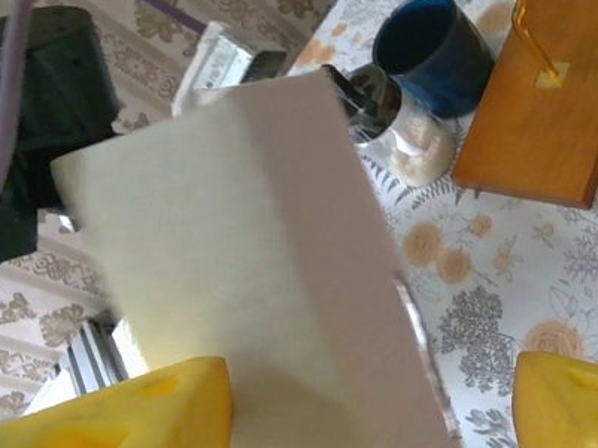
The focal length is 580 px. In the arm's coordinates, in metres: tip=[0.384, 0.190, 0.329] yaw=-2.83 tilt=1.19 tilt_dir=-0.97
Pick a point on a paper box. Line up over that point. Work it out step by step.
Paper box: pixel (258, 250)
Where the gripper would land: (372, 381)
Offset right in the picture ≈ -0.003 m
Offset up in the picture ≈ 0.016 m
Picture right, in the arm's axes = (cos(yaw), sin(yaw)) = (cos(-2.83), sin(-2.83)) = (-0.952, -0.307)
Picture up, in the arm's axes = (-sin(yaw), cos(yaw)) = (0.307, -0.952)
Move = offset right * picture right + offset up * picture up = -0.003 * (-0.952, -0.307) + 0.016 * (0.307, -0.952) = (0.008, -0.014) m
Goal = tip + move = (0.384, 0.190) + (0.008, -0.014) = (0.392, 0.176) m
Distance to move = sqrt(0.008^2 + (-0.014)^2) = 0.016 m
Lined up before the move (within 0.02 m)? 0.016 < 0.02, so yes
